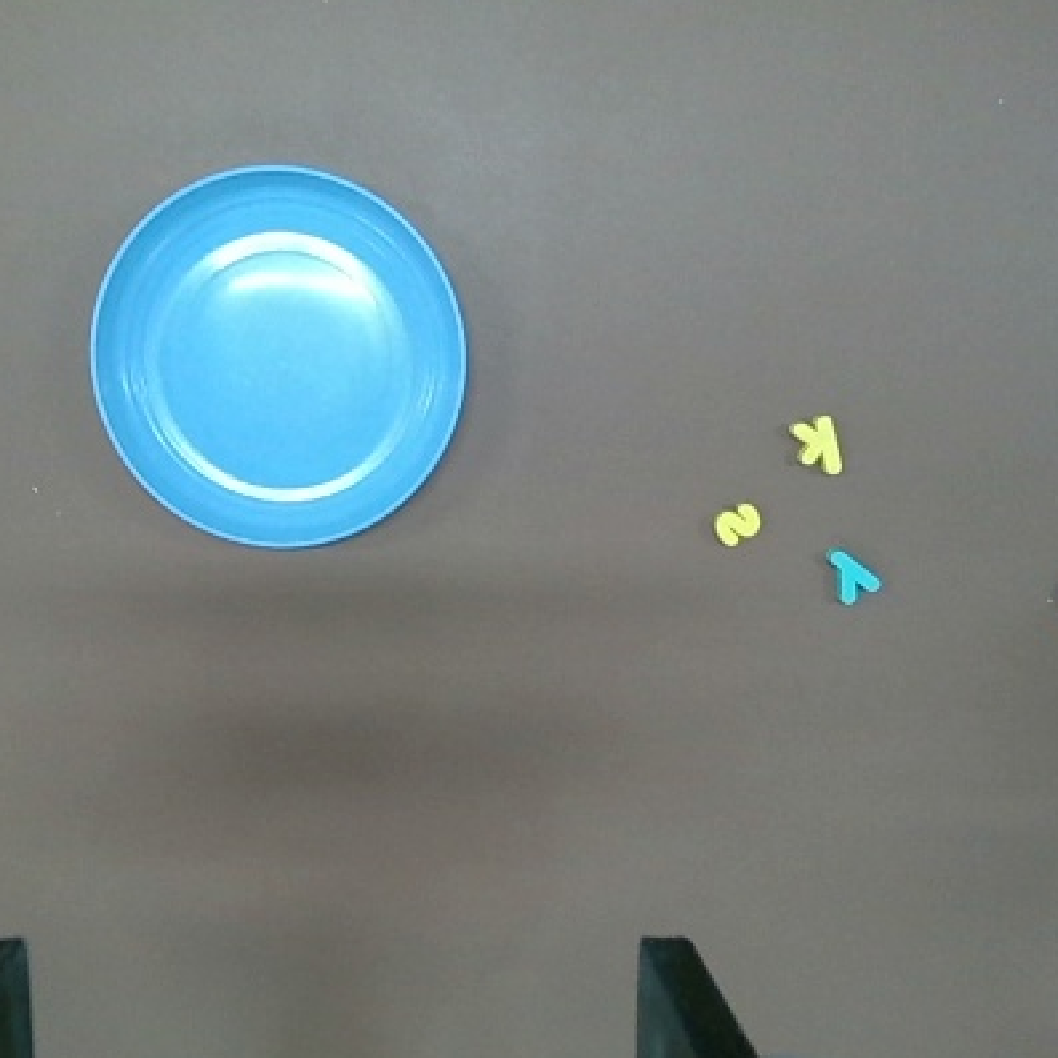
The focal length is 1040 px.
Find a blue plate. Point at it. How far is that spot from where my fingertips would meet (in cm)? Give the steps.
Where the fingertips would meet: pixel (337, 962), depth ≈ 16.4 cm
Blue plate: pixel (278, 334), depth ≈ 55.9 cm
Ahead = object depth - fingertip depth = 55.9 - 16.4 = 39.5 cm
Right of the fingertips ≈ -5.7 cm
Down from the fingertips ≈ -19.1 cm
Total distance = √(ahead² + right² + down²) = √(39.5² + (-5.7)² + (-19.1)²) = 44.2 cm
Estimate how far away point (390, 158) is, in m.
0.544
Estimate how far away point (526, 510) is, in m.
0.584
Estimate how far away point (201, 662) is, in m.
0.602
